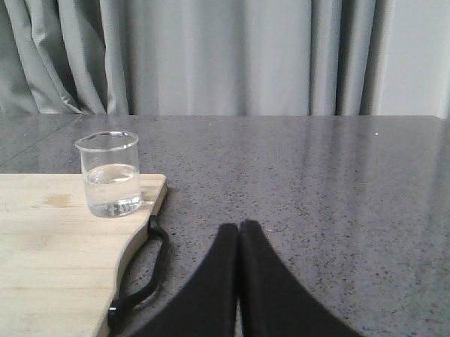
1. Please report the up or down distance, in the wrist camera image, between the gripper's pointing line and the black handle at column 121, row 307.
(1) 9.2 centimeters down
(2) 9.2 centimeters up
(1)
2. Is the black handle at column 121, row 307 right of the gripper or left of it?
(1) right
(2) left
(2)
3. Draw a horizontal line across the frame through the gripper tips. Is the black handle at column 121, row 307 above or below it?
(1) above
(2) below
(2)
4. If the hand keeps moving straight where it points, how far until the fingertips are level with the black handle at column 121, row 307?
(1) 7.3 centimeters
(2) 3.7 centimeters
(1)
